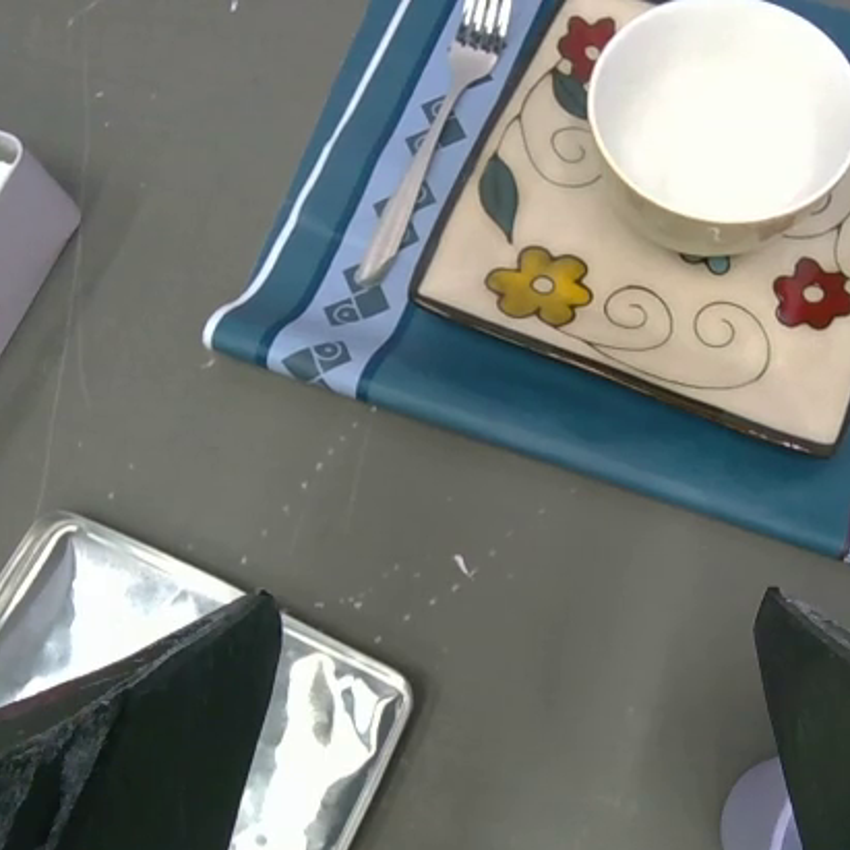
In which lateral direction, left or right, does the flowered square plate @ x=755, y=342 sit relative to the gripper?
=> right
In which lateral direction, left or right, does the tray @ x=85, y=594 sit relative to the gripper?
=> left
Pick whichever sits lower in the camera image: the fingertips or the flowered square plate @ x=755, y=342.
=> the fingertips
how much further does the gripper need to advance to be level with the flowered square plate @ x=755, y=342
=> approx. 22.0 cm
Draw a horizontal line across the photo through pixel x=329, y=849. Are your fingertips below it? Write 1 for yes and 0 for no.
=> 0
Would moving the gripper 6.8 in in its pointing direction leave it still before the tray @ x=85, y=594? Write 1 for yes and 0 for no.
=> 0
